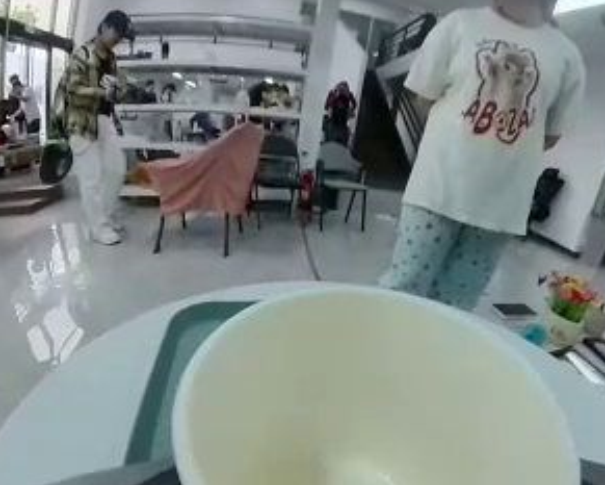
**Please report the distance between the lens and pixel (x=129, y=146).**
approximately 295 centimeters

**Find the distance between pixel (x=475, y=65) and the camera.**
approximately 71 centimeters

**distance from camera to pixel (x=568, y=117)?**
approximately 74 centimeters

